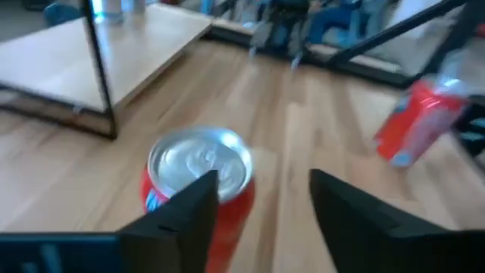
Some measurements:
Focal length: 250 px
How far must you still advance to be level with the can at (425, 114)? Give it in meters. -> Estimated 0.196 meters.
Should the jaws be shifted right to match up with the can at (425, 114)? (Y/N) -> Y
